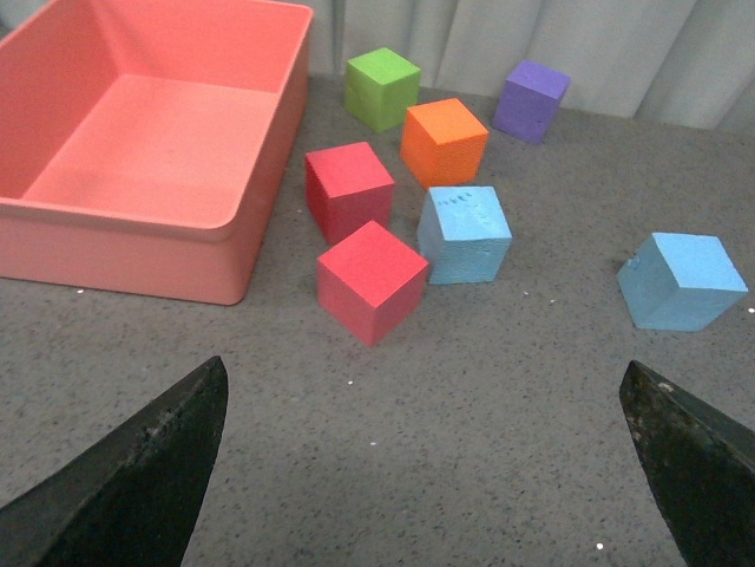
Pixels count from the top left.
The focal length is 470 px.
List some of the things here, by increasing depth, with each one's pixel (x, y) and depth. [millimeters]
- red cube: [371, 280]; 334 mm
- light blue cube: [674, 281]; 362 mm
- light blue cube: [465, 235]; 369 mm
- red cube: [348, 187]; 391 mm
- orange cube: [442, 143]; 440 mm
- pink plastic bin: [145, 145]; 487 mm
- green cube: [381, 84]; 491 mm
- purple cube: [530, 99]; 519 mm

